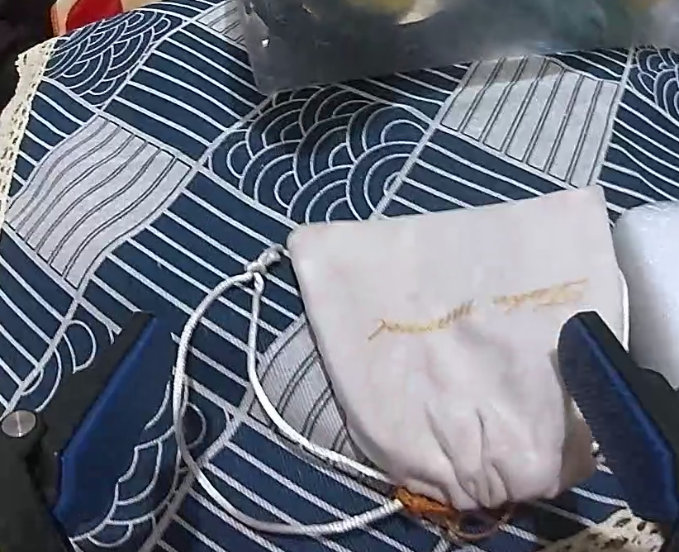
[INFO] depth to the point at [656, 17]: 21.1 cm
[INFO] the point at [250, 549] depth estimate: 13.2 cm
[INFO] the point at [75, 149] depth: 21.0 cm
[INFO] the point at [202, 306] camera range: 16.5 cm
[INFO] distance from the point at [202, 306] to the point at [87, 282]: 5.1 cm
[INFO] range to the point at [87, 282]: 17.5 cm
